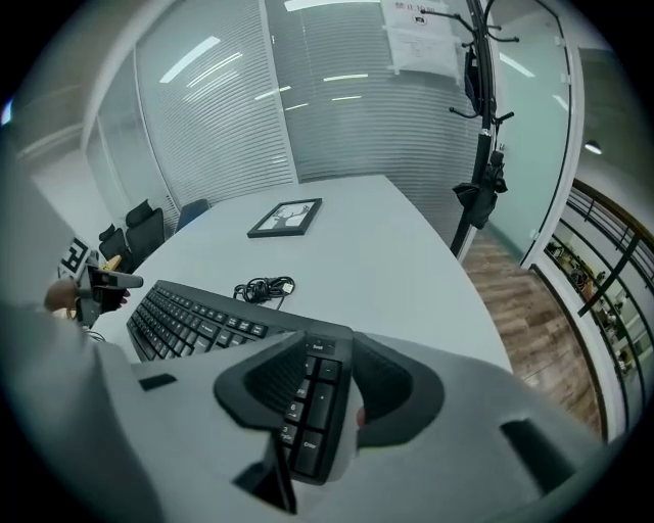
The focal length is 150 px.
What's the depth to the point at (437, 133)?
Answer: ~50.7 centimetres
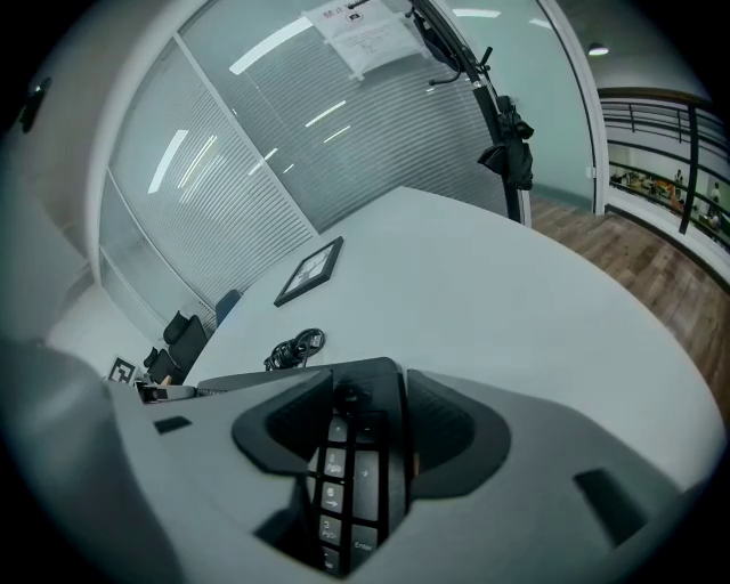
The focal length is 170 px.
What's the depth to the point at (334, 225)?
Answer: ~77.4 centimetres
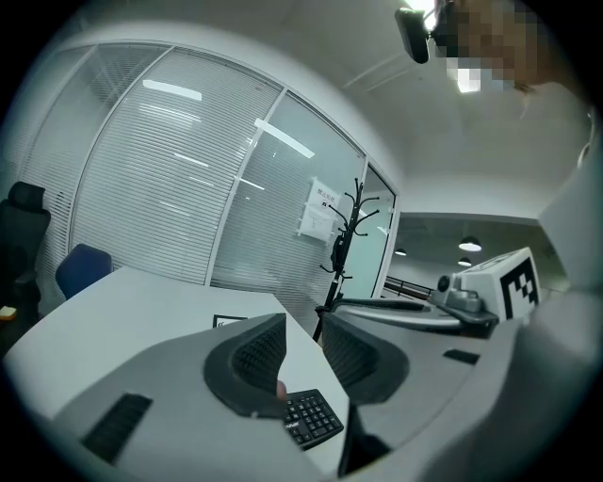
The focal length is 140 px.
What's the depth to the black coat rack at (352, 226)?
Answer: ~96.3 centimetres
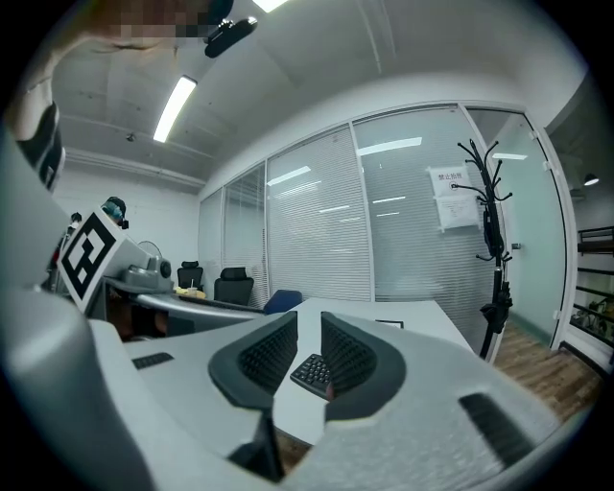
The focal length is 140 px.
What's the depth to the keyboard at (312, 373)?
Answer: ~35.3 centimetres
